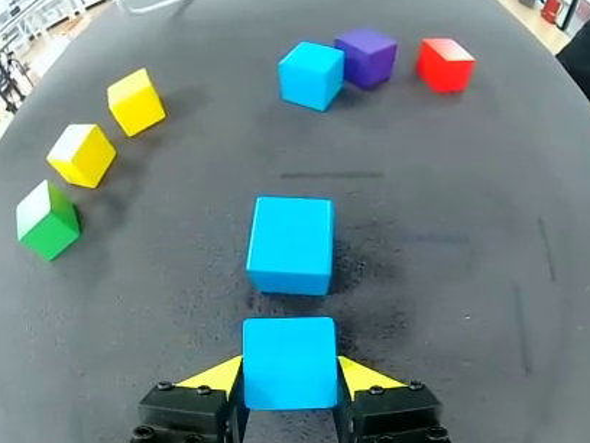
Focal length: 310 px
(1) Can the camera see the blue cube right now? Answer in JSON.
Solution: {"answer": true}
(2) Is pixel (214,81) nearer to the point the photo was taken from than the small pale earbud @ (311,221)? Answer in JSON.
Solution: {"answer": null}
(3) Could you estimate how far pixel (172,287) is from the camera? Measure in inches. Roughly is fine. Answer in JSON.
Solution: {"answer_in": 5}
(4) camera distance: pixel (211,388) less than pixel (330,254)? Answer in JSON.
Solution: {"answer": true}
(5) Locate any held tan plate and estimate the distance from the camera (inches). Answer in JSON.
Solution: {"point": null, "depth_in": null}
